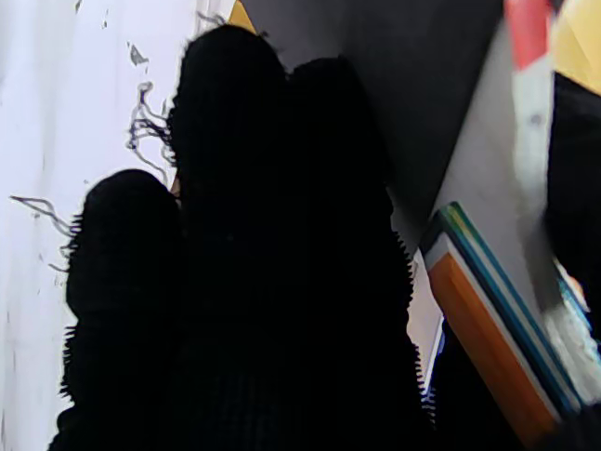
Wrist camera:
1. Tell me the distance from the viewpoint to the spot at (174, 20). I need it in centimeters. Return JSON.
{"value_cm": 36.1}
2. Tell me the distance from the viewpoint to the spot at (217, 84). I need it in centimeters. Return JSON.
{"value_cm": 9.0}
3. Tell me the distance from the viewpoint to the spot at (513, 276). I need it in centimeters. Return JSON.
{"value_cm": 8.0}
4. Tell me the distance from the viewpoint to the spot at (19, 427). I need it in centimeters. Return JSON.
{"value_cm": 32.3}
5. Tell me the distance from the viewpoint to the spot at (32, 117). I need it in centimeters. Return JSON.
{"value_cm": 25.7}
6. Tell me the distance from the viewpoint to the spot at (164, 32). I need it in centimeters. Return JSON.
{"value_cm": 35.1}
